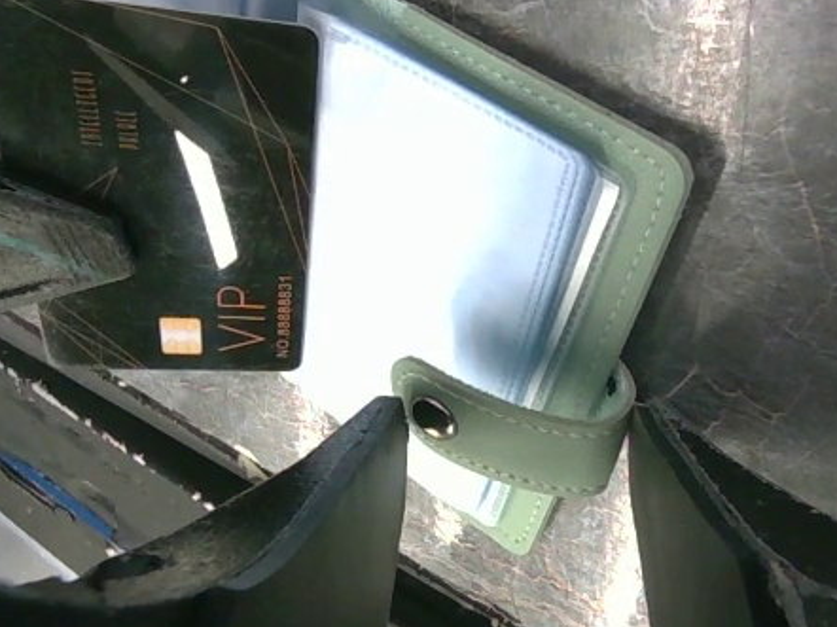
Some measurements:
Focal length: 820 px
Query: With pixel x increasing to the right, is the black card at (152, 101)'s x-coordinate minus the image centre's x negative or positive?
Result: Negative
Query: Suppose a fan blew on the black card at (152, 101) from the side that faces away from the centre of the picture. Which way would it get pushed, left or right?
Result: Right
